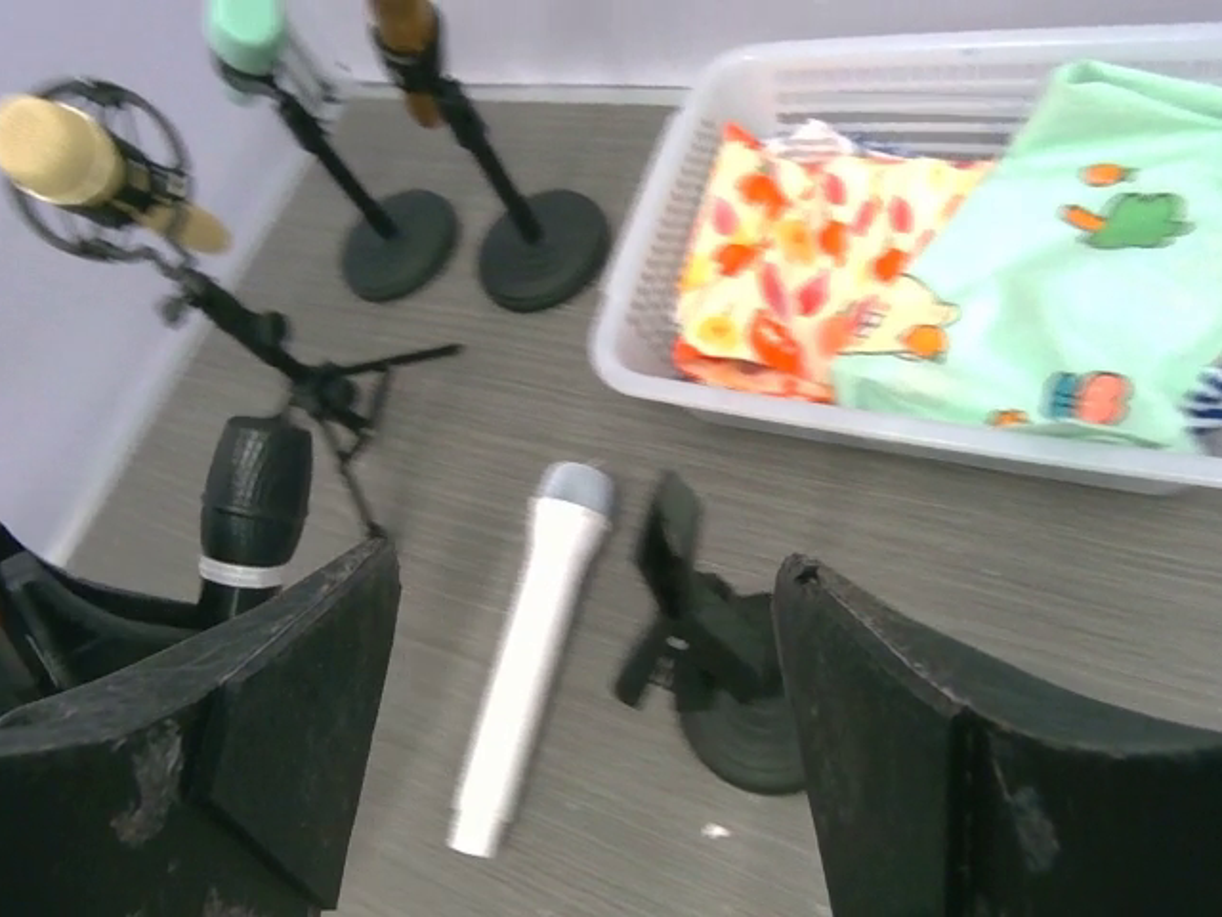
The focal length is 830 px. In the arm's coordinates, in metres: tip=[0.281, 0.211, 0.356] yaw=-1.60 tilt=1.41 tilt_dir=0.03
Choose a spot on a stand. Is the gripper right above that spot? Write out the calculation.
Stand: at (707, 650)
Where the gripper would land: (817, 809)
Error right in the picture: about -0.006 m
Error up in the picture: about 0.022 m
Picture right, in the arm's axes = (cos(yaw), sin(yaw)) = (cos(-1.60), sin(-1.60)) = (-0.029, -1.000)
Picture up, in the arm's axes = (-sin(yaw), cos(yaw)) = (1.000, -0.029)
Move = error right * picture right + error up * picture up = -0.006 * (-0.029, -1.000) + 0.022 * (1.000, -0.029) = (0.022, 0.005) m
Target = tip + move = (0.281, 0.211) + (0.022, 0.005) = (0.303, 0.216) m
Distance to move = sqrt(0.022^2 + 0.005^2) = 0.023 m
Lined up (within 0.02 m)? 0.023 >= 0.02, so no
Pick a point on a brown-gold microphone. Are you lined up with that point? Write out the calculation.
Brown-gold microphone: at (50, 148)
Where the gripper would land: (817, 809)
Error right in the picture: about -0.290 m
Error up in the picture: about 0.277 m
Picture right, in the arm's axes = (cos(yaw), sin(yaw)) = (cos(-1.60), sin(-1.60)) = (-0.029, -1.000)
Picture up, in the arm's axes = (-sin(yaw), cos(yaw)) = (1.000, -0.029)
Move = error right * picture right + error up * picture up = -0.290 * (-0.029, -1.000) + 0.277 * (1.000, -0.029) = (0.285, 0.282) m
Target = tip + move = (0.281, 0.211) + (0.285, 0.282) = (0.566, 0.493) m
Distance to move = sqrt(0.285^2 + 0.282^2) = 0.401 m
Lined up (within 0.02 m)? 0.401 >= 0.02, so no
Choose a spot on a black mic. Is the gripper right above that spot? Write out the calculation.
Black mic: at (256, 486)
Where the gripper would land: (817, 809)
Error right in the picture: about -0.191 m
Error up in the picture: about 0.110 m
Picture right, in the arm's axes = (cos(yaw), sin(yaw)) = (cos(-1.60), sin(-1.60)) = (-0.029, -1.000)
Picture up, in the arm's axes = (-sin(yaw), cos(yaw)) = (1.000, -0.029)
Move = error right * picture right + error up * picture up = -0.191 * (-0.029, -1.000) + 0.110 * (1.000, -0.029) = (0.116, 0.188) m
Target = tip + move = (0.281, 0.211) + (0.116, 0.188) = (0.397, 0.399) m
Distance to move = sqrt(0.116^2 + 0.188^2) = 0.221 m
Lined up (within 0.02 m)? 0.221 >= 0.02, so no
